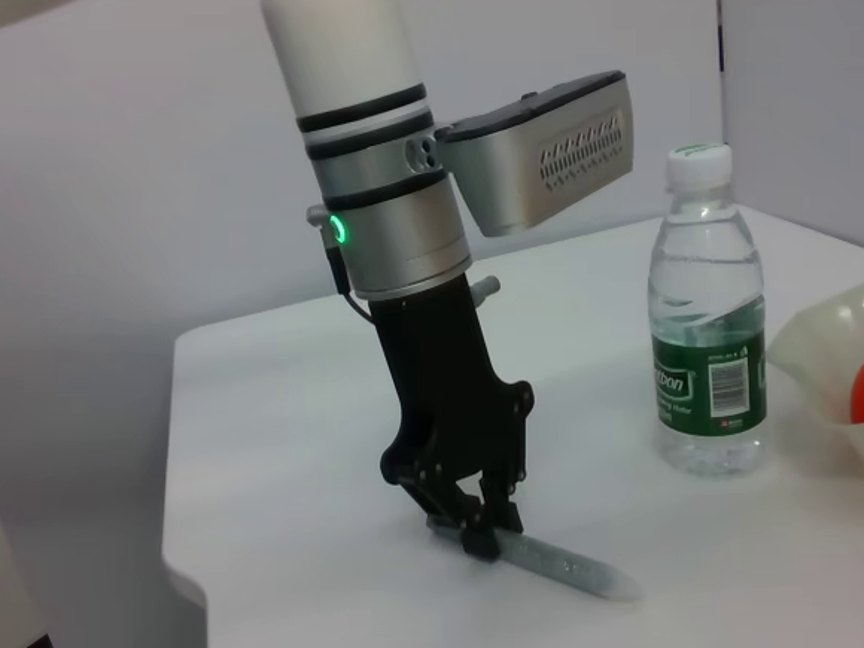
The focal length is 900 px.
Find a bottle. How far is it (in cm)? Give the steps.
Pixel: (708, 341)
Endpoints: (703, 145), (710, 474)
Size in the image = √((710 − 703)² + (474 − 145)²) = 329 px
Actual size ≈ 17.7 cm
Depth = focal length × actual size ÷ size in the image = 900 × 17.7 ÷ 329 = 48.4 cm
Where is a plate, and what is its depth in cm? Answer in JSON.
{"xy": [849, 376], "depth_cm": 53.3}
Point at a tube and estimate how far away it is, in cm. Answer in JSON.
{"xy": [566, 568], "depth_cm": 43.4}
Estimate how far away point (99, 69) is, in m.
0.787
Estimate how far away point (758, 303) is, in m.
0.469
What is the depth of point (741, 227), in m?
0.461
